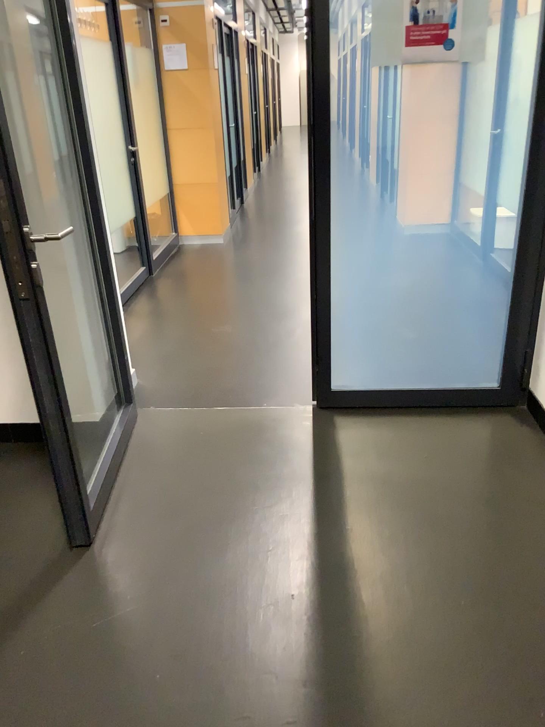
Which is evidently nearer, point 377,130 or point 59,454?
point 59,454

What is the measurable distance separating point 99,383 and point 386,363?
1296 mm

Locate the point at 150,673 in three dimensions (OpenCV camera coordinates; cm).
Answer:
(-32, 83, 158)

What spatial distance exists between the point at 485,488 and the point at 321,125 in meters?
1.51

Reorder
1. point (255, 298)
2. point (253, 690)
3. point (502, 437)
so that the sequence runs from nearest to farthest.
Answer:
1. point (253, 690)
2. point (502, 437)
3. point (255, 298)

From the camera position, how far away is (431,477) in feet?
7.60

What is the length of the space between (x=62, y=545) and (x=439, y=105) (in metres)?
2.09

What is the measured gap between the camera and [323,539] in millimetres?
2016

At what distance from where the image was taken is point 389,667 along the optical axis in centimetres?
157

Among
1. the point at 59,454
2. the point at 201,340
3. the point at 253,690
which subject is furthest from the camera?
the point at 201,340

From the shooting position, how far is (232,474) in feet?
7.84

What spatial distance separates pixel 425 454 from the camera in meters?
2.46

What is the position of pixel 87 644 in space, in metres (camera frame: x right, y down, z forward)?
(-0.51, 0.80, 1.67)

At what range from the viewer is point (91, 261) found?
2.43 m

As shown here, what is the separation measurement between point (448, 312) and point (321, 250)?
622mm

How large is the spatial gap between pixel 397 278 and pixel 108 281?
1.23 meters

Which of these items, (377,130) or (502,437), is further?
(502,437)

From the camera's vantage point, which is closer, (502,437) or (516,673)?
(516,673)

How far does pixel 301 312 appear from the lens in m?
4.05

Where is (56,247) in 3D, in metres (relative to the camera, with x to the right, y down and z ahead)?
(-0.83, -0.42, 2.33)

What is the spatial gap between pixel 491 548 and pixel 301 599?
0.65 m

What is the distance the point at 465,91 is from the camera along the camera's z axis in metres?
2.25

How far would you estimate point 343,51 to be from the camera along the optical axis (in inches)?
87.0
